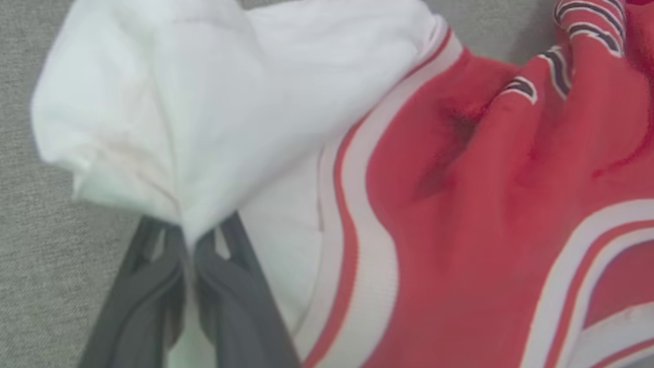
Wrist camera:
Prompt: How far back from the lens is the spot at [625, 69]? (in m) Answer in a sentence.
Response: The distance from the camera to the spot at [625, 69] is 0.246 m.

Prompt: Find the depth of the spot at [551, 35]. (in m) Answer in a sentence.
Response: The distance from the camera to the spot at [551, 35] comes out to 0.286 m.

Prompt: What depth does the camera see the spot at [54, 338] at? (in m) Answer in a sentence.
Response: The depth of the spot at [54, 338] is 0.146 m.

Prompt: the spot at [590, 164] or the spot at [346, 87] nearer to camera
Answer in a sentence.
Response: Of the two, the spot at [590, 164] and the spot at [346, 87], the one nearest the camera is the spot at [346, 87].

Prompt: does the spot at [495, 350] exceed 0.08 m in distance from the camera
Answer yes or no.
Response: Yes.

Prompt: Give me the range from the camera to the spot at [38, 4]. (in m) Answer in a sentence.
Response: The depth of the spot at [38, 4] is 0.194 m.

Prompt: what is distance between the spot at [495, 350] and the spot at [551, 35]
(in m) Answer in a sentence.
Response: Between the spot at [495, 350] and the spot at [551, 35], the distance is 0.184 m.

